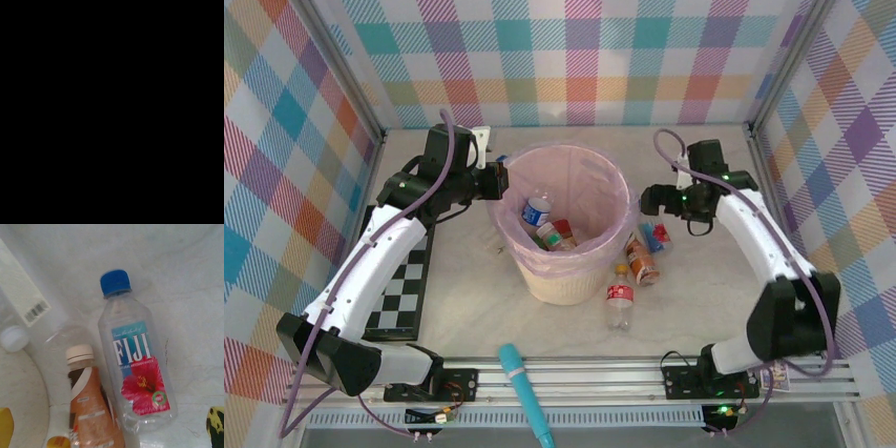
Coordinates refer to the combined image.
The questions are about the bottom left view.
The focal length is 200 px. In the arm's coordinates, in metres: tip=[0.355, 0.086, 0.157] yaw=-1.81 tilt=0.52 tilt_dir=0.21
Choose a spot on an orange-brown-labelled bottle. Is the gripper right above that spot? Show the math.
Orange-brown-labelled bottle: pixel (93, 423)
Going straight down, the gripper lands at: (133, 381)
Gap right in the picture ~ -0.041 m
Gap up in the picture ~ -0.045 m
Picture right, in the arm's axes = (cos(yaw), sin(yaw)) = (cos(-1.81), sin(-1.81)) = (-0.237, -0.972)
Picture up, in the arm's axes = (-sin(yaw), cos(yaw)) = (0.972, -0.237)
Move = gap right * picture right + gap up * picture up = -0.041 * (-0.237, -0.972) + (-0.045) * (0.972, -0.237) = (-0.034, 0.051) m
New position = tip + move = (0.355, 0.086) + (-0.034, 0.051) = (0.321, 0.137) m
Distance to move = sqrt((-0.034)**2 + 0.051**2) = 0.061 m
Lined up (within 0.02 m)? 0.061 >= 0.02, so no
